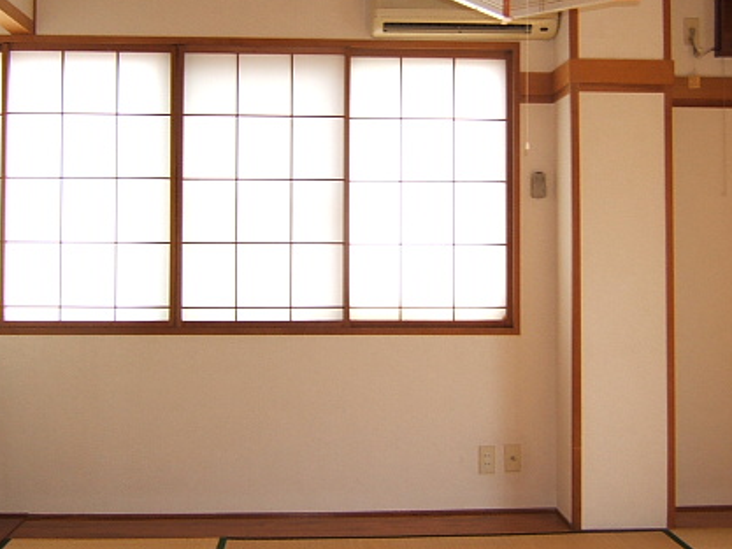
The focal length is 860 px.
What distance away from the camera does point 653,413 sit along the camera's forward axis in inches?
165

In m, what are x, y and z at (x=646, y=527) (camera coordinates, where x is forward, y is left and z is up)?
(4.18, -1.35, -1.21)

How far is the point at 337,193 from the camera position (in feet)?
14.7

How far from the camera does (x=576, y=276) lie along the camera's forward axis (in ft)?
13.6

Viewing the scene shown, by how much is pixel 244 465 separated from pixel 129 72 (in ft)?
6.92

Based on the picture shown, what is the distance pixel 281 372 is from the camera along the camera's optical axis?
174 inches

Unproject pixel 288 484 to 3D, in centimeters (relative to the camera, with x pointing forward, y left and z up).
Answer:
(444, 39, -107)

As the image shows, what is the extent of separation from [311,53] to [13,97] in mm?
1554

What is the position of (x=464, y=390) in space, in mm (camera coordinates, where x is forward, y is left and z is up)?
(4466, -507, -596)

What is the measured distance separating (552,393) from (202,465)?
183 cm

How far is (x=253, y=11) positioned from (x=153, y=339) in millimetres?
1753

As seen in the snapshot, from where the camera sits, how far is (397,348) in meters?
4.44

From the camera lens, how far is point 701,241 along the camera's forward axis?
179 inches

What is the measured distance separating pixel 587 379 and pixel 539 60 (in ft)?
5.46

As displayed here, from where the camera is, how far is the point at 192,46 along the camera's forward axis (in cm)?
440

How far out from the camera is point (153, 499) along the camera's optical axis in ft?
14.5

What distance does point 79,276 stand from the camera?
4449mm

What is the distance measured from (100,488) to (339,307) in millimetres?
1504
